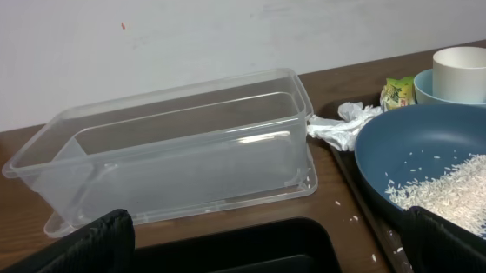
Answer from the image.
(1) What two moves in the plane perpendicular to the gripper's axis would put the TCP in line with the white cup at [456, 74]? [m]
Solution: 0.231 m to the right; 0.024 m down.
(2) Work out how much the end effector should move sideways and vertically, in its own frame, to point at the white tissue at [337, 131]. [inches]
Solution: 3.6 in to the right; 3.8 in down.
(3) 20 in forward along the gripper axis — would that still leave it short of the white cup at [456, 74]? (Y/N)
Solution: N.
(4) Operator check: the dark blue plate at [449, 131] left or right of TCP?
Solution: Right.
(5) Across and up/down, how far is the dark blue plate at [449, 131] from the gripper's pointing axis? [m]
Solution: 0.226 m to the right; 0.087 m down.
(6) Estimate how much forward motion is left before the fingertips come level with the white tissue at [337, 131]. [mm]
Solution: 247 mm.
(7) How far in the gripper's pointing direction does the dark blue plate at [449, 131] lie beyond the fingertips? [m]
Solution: 0.232 m.
